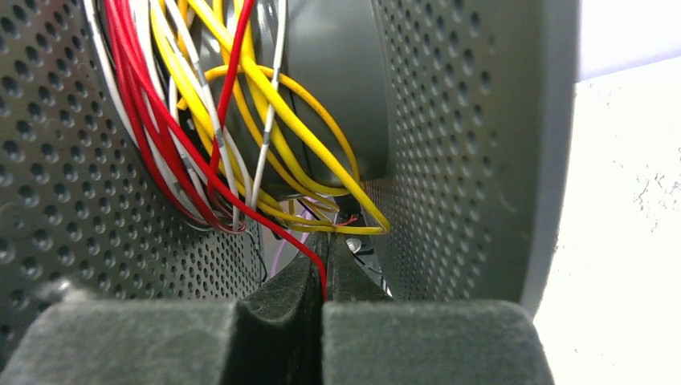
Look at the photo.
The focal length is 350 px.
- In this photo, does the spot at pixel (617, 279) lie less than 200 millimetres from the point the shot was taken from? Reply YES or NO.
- NO.
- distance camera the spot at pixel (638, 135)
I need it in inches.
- It's about 18.7 inches away.
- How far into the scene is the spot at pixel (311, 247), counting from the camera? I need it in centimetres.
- Approximately 12.1 centimetres.
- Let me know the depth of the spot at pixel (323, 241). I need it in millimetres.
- I'd estimate 128 millimetres.
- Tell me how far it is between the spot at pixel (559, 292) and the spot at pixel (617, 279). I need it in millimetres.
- About 55 millimetres.
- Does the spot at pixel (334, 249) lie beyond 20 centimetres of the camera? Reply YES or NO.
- NO.
